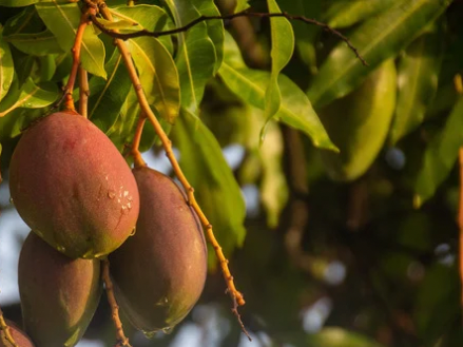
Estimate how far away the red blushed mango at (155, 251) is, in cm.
260.0
